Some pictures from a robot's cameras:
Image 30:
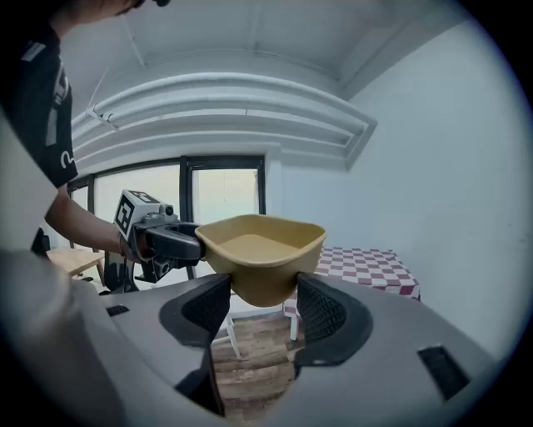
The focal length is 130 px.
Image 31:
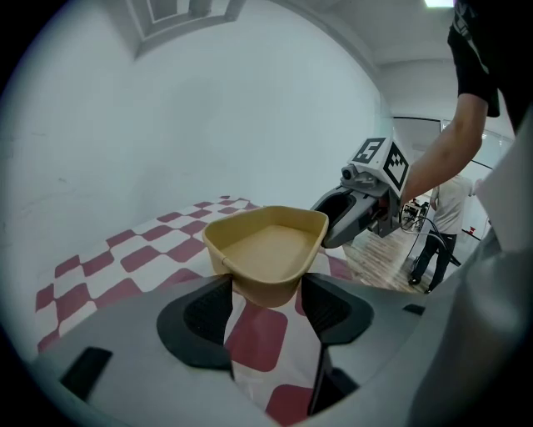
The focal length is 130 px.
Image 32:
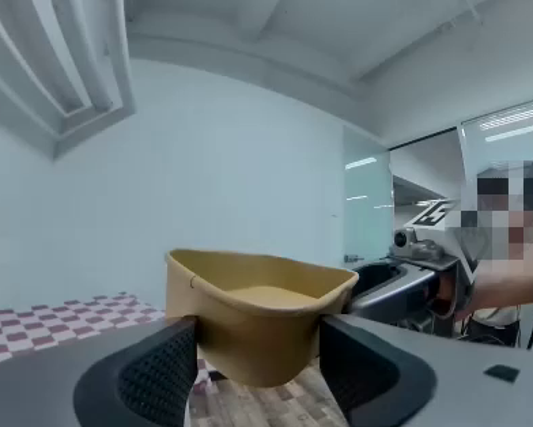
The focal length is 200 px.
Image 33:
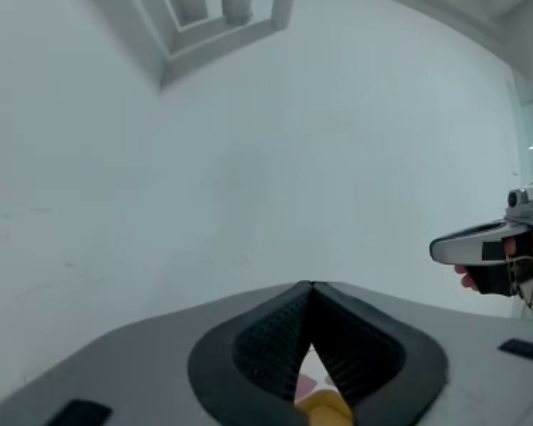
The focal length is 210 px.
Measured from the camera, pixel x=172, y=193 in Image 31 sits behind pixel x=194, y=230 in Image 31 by 26.2 cm.
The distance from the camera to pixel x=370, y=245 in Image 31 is 167.0 cm.
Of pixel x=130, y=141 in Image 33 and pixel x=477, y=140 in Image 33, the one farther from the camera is pixel x=477, y=140 in Image 33.
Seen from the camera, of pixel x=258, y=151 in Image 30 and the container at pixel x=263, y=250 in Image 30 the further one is pixel x=258, y=151 in Image 30.
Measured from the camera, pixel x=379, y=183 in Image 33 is 88.9 cm away.
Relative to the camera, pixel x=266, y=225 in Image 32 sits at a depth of 165.0 cm.
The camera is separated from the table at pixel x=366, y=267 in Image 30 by 70.1 cm.
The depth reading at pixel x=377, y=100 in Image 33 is 86.9 cm.
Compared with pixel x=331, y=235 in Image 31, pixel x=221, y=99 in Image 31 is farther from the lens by 37.9 cm.
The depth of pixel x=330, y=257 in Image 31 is 29.2 cm.
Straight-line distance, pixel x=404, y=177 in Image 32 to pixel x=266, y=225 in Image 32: 247.6 cm.
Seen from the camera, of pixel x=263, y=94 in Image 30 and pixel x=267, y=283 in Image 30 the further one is pixel x=263, y=94 in Image 30.
